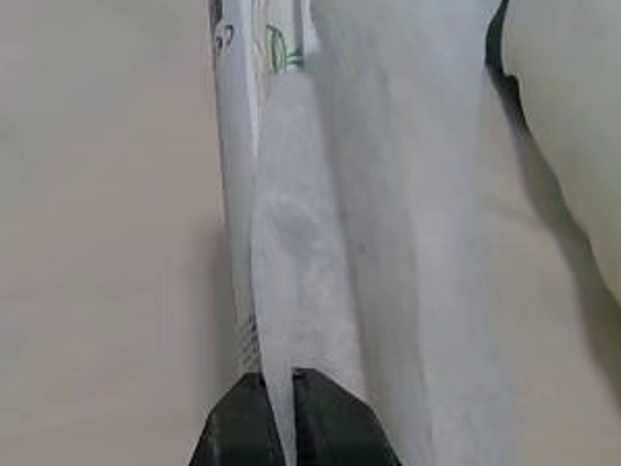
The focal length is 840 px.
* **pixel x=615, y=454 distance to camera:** 20.4 centimeters
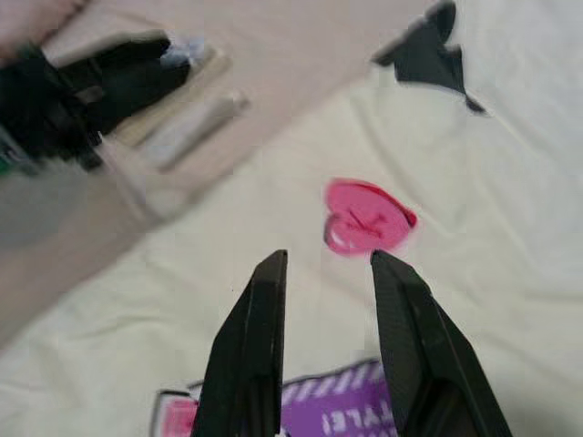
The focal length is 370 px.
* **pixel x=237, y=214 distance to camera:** 33.7 centimeters
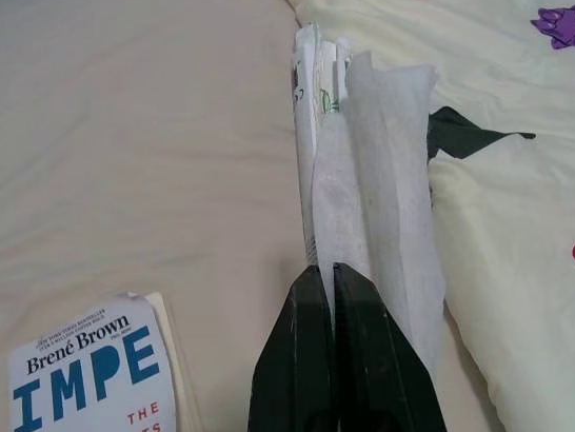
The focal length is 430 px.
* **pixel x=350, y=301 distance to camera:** 8.6 centimeters
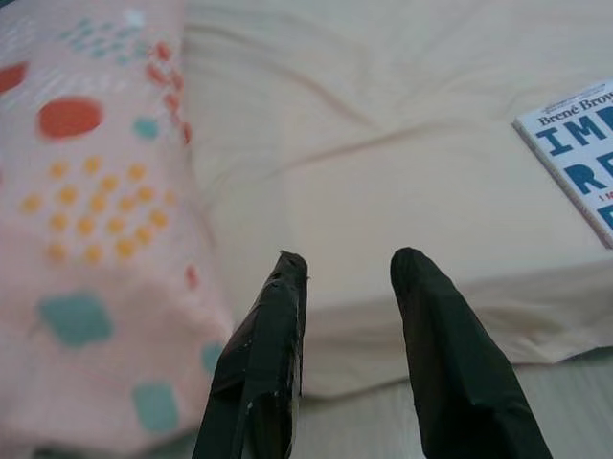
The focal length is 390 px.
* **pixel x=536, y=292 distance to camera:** 41.8 centimeters
